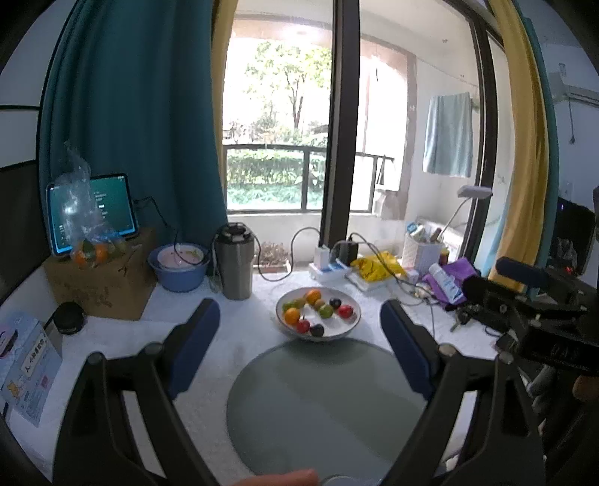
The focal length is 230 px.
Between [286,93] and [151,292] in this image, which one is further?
[286,93]

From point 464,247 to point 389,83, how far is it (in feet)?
4.418

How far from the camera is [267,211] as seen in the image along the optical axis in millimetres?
2072

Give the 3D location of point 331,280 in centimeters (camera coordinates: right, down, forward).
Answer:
(9.5, 10.8, 62.6)

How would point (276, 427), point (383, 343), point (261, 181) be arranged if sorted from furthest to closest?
point (261, 181) > point (383, 343) > point (276, 427)

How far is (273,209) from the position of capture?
208.5 cm

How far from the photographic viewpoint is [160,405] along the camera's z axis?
1.82 inches

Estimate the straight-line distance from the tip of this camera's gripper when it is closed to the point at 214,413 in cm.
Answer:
26.7

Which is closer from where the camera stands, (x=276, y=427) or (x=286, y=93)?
(x=276, y=427)

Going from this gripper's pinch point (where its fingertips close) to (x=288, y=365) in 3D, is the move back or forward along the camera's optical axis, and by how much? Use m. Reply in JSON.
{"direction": "forward", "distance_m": 0.217}

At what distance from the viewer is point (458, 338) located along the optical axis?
1.241 ft

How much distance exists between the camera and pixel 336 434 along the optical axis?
0.736 ft

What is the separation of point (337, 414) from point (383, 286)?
0.401 meters

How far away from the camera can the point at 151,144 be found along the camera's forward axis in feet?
1.500

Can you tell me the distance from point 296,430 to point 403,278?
515mm

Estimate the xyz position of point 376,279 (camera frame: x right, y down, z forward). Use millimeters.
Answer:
(208, 101, 580)

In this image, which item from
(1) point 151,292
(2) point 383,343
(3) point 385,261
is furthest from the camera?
(3) point 385,261

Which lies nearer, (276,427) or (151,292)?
(276,427)

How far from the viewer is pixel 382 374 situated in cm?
32.5

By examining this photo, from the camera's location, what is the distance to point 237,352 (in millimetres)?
365

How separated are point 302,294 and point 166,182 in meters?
0.456

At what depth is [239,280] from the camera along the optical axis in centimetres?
49.6

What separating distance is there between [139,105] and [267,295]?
0.592 metres

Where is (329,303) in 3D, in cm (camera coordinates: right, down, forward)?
(7.2, 13.9, 49.7)

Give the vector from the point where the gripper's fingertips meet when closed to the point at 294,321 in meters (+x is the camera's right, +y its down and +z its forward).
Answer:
(-0.005, 0.123, 0.302)

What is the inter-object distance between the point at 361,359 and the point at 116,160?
0.724 m

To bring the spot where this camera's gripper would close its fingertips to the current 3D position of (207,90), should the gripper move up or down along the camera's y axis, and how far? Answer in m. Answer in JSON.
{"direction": "up", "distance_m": 0.333}
